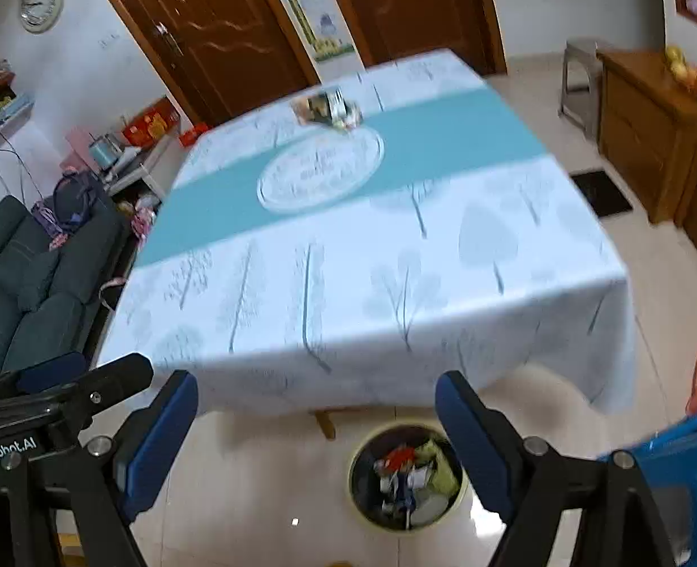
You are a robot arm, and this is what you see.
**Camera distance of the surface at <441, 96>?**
51.1cm

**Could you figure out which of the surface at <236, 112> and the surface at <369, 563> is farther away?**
The surface at <236, 112>

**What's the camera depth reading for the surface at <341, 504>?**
78.0cm

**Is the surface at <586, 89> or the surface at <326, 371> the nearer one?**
The surface at <326, 371>

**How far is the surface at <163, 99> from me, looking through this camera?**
179.5cm

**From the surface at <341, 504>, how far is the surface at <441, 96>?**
94.8cm

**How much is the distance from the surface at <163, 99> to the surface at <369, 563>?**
255.0cm

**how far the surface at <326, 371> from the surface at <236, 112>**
240.5cm

